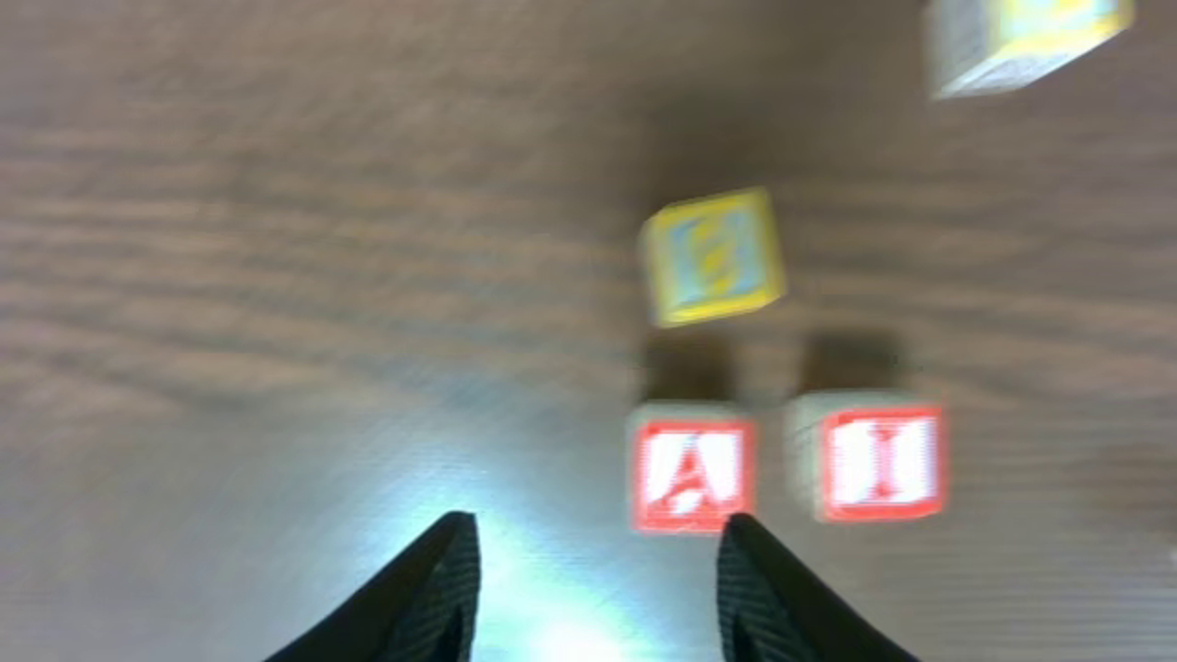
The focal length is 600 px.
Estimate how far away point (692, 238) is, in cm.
15.7
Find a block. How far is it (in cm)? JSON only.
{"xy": [708, 238], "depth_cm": 15.7}
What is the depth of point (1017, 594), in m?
0.189
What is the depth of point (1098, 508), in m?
0.187
